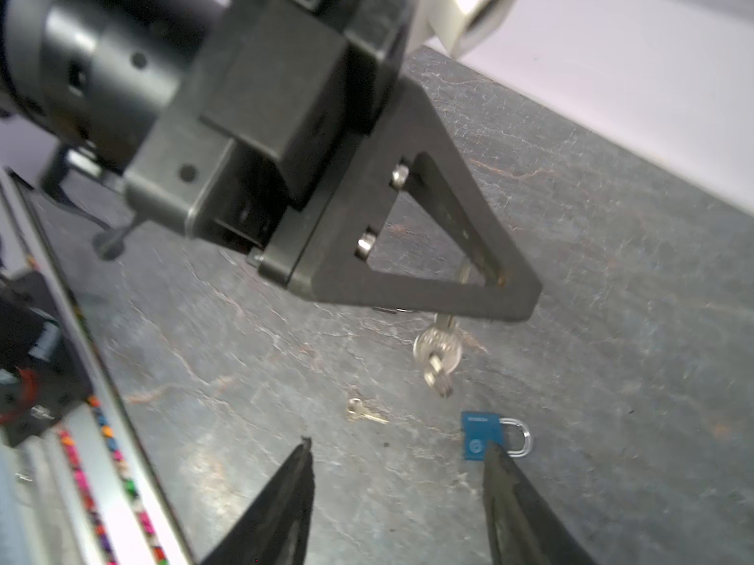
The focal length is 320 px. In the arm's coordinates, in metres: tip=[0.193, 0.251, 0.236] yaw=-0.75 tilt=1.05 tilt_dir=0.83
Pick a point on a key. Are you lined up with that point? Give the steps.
Key: pixel (359, 412)
Where the gripper would land if lowered straight down: (399, 491)
Gap right in the picture ≈ -0.038 m
Gap up in the picture ≈ 0.061 m
Picture right, in the arm's axes = (cos(yaw), sin(yaw)) = (cos(-0.75), sin(-0.75)) = (0.732, -0.682)
Picture up, in the arm's axes = (-sin(yaw), cos(yaw)) = (0.682, 0.732)
Move = gap right · picture right + gap up · picture up = -0.038 · (0.732, -0.682) + 0.061 · (0.682, 0.732) = (0.014, 0.071) m
New position = tip + move = (0.193, 0.251) + (0.014, 0.071) = (0.207, 0.322) m
Distance to move = √(0.014² + 0.071²) = 0.072 m
Lined up (within 0.02 m)? 0.072 ≥ 0.02, so no
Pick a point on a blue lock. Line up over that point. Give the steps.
Blue lock: pixel (481, 424)
Where the gripper would land if lowered straight down: (399, 491)
Gap right in the picture ≈ 0.075 m
Gap up in the picture ≈ 0.048 m
Picture right, in the arm's axes = (cos(yaw), sin(yaw)) = (cos(-0.75), sin(-0.75)) = (0.732, -0.682)
Picture up, in the arm's axes = (-sin(yaw), cos(yaw)) = (0.682, 0.732)
Move = gap right · picture right + gap up · picture up = 0.075 · (0.732, -0.682) + 0.048 · (0.682, 0.732) = (0.088, -0.016) m
New position = tip + move = (0.193, 0.251) + (0.088, -0.016) = (0.281, 0.235) m
Distance to move = √(0.088² + (-0.016)²) = 0.089 m
Lined up already (within 0.02 m)? 0.089 ≥ 0.02, so no
